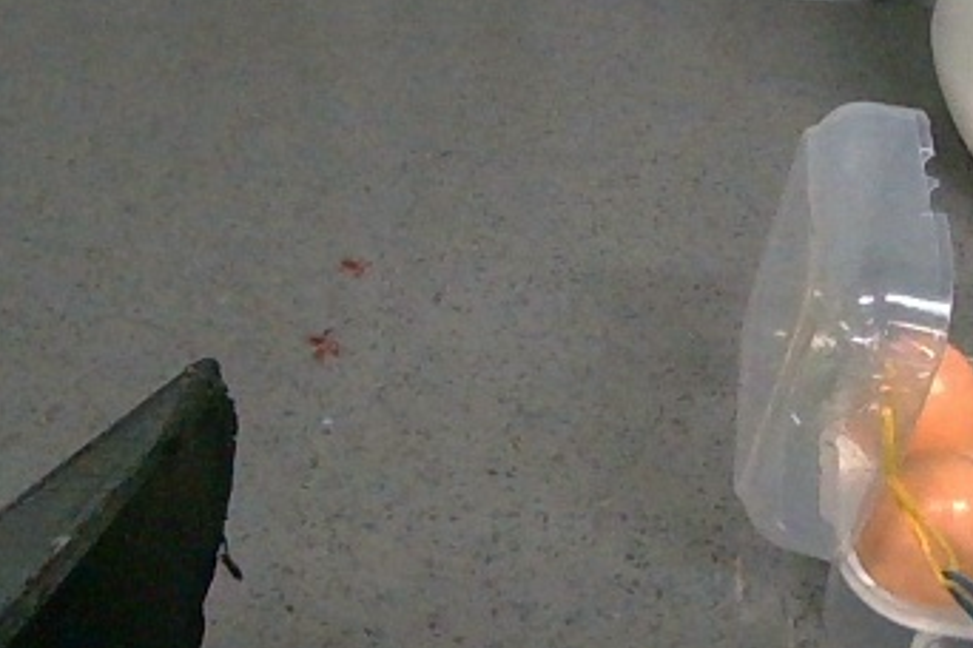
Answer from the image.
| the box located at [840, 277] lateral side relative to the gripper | right |
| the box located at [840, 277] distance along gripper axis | 12.8 centimeters |
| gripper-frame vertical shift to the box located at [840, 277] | down 7.8 centimeters |
